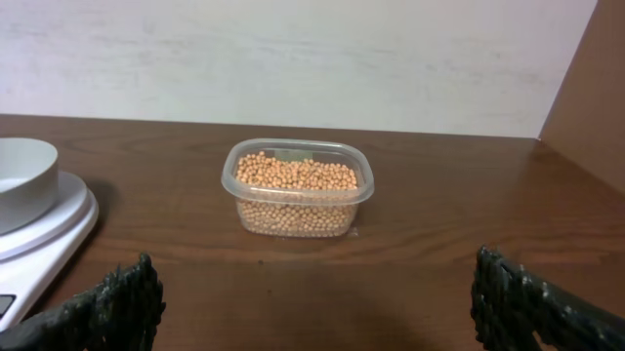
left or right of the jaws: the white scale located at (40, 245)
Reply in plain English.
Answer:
I'd say left.
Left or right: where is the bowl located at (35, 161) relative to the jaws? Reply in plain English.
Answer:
Left!
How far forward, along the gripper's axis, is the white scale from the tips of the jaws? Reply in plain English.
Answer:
Approximately 15.3 centimeters.
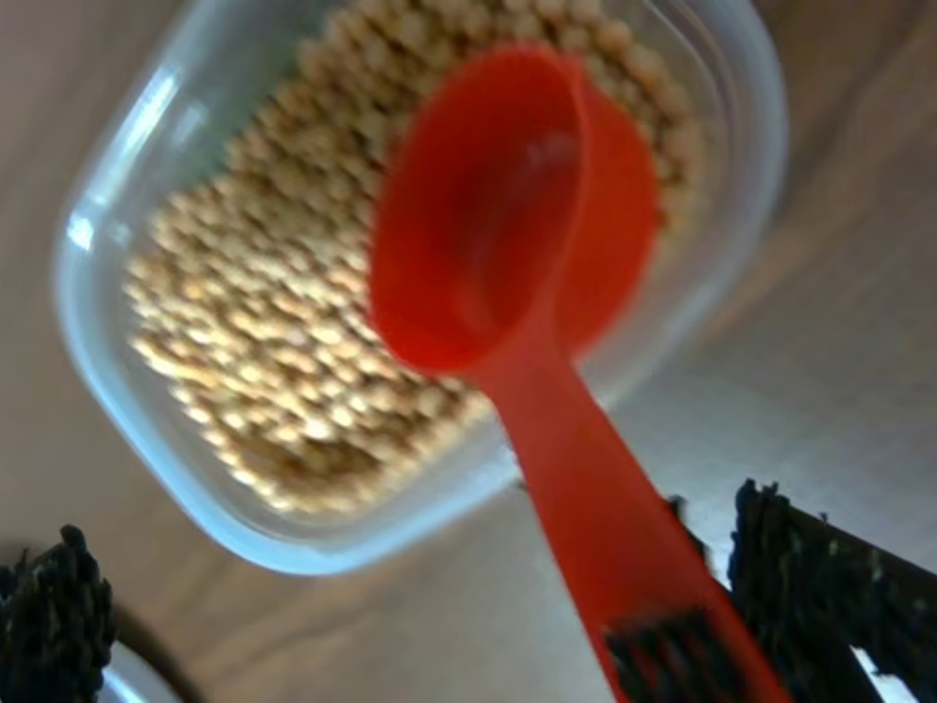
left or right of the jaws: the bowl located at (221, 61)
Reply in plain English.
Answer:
I'd say left.
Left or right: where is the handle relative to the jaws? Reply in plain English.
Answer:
Right!
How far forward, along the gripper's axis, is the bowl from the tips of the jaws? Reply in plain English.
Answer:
Approximately 8.8 centimeters.
